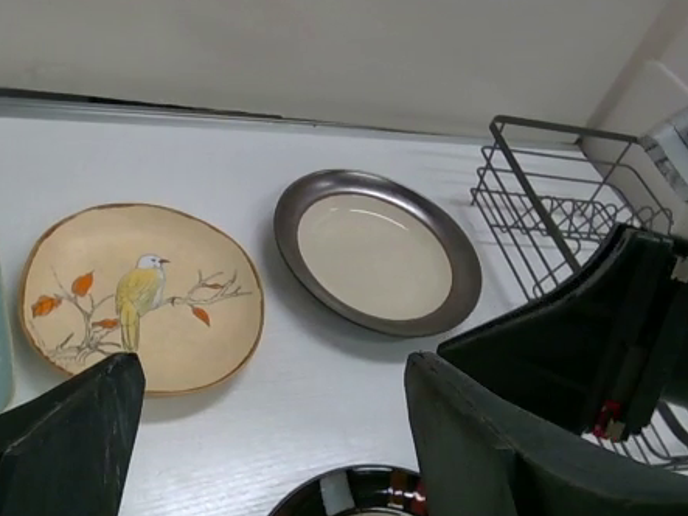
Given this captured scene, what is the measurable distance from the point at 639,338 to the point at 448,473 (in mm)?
204

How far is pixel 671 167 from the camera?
28.8 centimetres

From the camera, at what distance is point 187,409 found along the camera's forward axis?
0.453 meters

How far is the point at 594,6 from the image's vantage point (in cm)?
83.7

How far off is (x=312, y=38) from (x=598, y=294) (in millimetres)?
532

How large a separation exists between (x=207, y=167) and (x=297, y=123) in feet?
0.575

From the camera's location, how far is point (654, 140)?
0.292m

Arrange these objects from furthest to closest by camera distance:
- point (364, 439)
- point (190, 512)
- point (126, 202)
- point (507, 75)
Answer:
point (507, 75)
point (126, 202)
point (364, 439)
point (190, 512)

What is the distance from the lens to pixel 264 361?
20.04 inches

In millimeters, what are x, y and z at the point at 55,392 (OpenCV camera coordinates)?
(-54, 25, 109)

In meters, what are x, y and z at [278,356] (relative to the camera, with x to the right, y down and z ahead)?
(-0.056, 0.085, 0.517)

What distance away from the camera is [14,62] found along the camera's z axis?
0.609 m

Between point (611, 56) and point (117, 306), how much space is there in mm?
785

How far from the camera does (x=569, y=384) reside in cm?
29.5

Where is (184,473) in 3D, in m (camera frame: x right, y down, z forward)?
(-0.114, 0.154, 0.418)

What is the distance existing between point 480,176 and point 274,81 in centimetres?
28.5

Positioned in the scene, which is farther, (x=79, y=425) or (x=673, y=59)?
(x=673, y=59)

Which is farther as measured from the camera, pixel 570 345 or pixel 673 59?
pixel 673 59

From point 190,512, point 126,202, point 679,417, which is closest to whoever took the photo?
point 190,512

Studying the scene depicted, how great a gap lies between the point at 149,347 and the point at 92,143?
0.845 ft

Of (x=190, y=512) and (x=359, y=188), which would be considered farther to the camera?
(x=359, y=188)

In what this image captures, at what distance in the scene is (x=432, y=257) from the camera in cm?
65.8

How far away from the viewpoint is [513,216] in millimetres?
794
